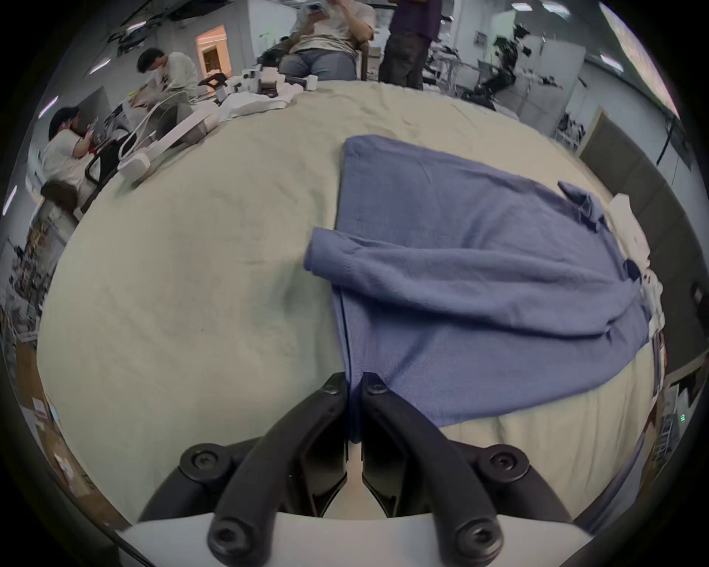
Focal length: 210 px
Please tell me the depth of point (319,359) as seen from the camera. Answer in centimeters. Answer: 12.0 cm
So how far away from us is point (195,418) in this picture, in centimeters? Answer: 9.3 cm
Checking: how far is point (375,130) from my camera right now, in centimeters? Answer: 26.6 cm
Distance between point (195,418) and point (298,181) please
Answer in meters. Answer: 0.227 m
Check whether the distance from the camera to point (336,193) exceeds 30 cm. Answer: nope
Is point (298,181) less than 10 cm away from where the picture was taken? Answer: nope
